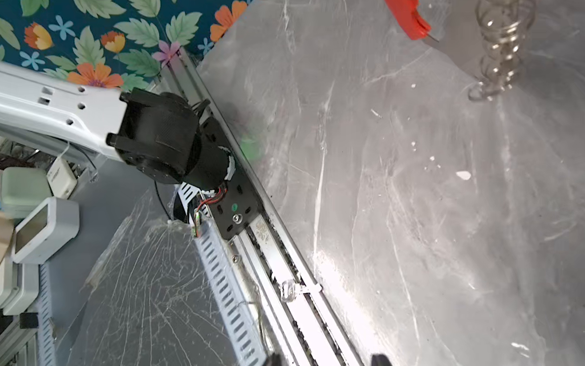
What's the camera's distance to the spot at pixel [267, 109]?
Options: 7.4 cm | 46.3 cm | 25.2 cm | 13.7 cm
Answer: 46.3 cm
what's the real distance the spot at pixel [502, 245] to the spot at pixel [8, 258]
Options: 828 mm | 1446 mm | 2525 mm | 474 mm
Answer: 828 mm
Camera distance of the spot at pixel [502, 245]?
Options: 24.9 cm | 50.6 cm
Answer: 24.9 cm
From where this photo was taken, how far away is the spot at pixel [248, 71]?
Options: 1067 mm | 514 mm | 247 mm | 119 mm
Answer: 514 mm
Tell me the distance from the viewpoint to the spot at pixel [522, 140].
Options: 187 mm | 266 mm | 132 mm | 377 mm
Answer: 266 mm
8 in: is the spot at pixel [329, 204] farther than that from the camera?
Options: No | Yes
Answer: Yes
